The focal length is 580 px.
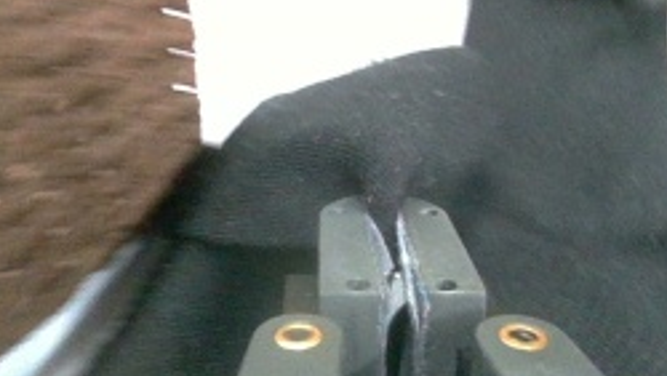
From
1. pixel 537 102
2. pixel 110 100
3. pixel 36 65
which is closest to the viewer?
pixel 36 65

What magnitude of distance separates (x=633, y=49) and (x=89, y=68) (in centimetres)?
19.9

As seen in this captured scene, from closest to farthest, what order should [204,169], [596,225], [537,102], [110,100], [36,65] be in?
[36,65] < [110,100] < [204,169] < [596,225] < [537,102]

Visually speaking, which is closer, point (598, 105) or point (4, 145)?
point (4, 145)

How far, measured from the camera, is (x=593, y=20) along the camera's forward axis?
229 mm

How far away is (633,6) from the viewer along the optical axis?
0.741 feet

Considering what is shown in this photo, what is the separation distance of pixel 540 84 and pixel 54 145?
0.160m

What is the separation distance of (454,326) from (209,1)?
173mm

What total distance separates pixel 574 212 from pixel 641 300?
31 millimetres

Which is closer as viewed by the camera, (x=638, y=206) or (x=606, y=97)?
(x=638, y=206)

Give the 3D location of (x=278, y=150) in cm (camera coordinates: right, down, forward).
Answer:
(-1.2, -0.8, 12.5)

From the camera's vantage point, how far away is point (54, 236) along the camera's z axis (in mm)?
125

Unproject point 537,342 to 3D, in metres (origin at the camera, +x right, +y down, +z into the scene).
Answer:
(0.025, 0.019, 0.070)

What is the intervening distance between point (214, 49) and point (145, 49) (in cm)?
8.6

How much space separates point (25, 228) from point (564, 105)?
168 mm

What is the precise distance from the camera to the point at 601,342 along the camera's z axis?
145 mm

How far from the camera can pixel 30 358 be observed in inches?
5.39

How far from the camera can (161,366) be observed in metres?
0.119

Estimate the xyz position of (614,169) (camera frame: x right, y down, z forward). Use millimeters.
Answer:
(90, -6, 187)

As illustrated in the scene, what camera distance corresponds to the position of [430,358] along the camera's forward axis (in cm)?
7.6

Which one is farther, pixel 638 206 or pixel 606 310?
pixel 638 206

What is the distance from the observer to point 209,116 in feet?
0.607

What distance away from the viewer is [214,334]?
0.125 meters
